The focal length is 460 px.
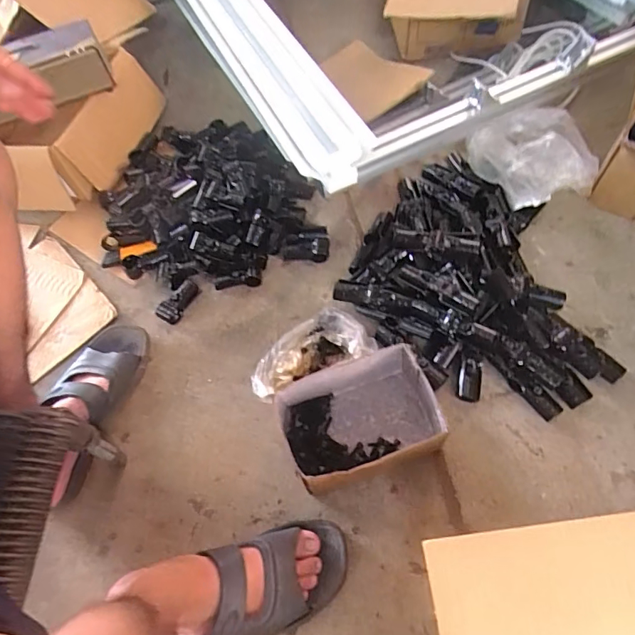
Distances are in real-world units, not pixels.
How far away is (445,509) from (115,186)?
2.886 ft

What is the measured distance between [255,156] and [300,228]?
204 mm

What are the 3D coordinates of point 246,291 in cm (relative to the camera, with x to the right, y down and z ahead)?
(-12.5, -4.6, 81.2)

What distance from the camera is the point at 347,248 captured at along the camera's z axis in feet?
2.71

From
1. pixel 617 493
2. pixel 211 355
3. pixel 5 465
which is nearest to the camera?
pixel 5 465

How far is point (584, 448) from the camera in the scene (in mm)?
636

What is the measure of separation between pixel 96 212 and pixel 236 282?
0.39 metres

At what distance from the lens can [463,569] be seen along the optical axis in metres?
0.44

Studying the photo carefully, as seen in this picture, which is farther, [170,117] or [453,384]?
[170,117]

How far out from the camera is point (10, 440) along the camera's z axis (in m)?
0.50

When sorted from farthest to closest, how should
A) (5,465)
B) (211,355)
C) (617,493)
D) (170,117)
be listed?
(170,117), (211,355), (617,493), (5,465)

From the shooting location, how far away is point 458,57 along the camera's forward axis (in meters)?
1.15

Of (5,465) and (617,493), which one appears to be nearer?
(5,465)

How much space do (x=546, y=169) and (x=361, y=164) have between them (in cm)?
36.3

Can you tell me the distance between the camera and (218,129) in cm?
103.4

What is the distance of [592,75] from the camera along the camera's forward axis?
910 mm

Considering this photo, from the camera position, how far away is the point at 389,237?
30.79 inches

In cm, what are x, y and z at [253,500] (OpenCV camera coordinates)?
(-8.9, 25.5, 64.1)

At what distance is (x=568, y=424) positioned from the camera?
65.1cm

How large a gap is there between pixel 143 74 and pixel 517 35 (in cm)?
92.7

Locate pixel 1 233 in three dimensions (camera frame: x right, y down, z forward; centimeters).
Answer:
(-36.0, -9.6, 52.4)

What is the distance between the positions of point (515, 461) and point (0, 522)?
24.20 inches

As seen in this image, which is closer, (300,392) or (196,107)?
(300,392)
